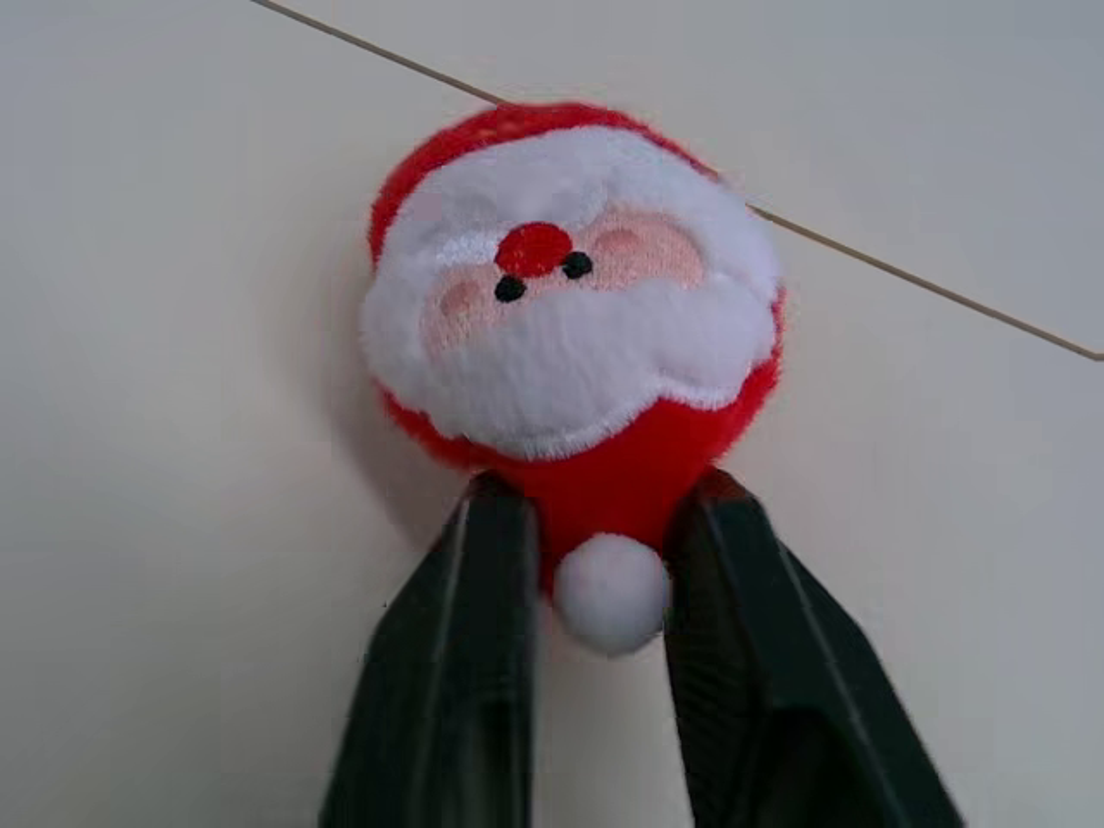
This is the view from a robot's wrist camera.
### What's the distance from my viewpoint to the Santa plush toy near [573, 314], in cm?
8.0 centimeters.

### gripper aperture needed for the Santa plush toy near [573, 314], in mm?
55 millimeters.

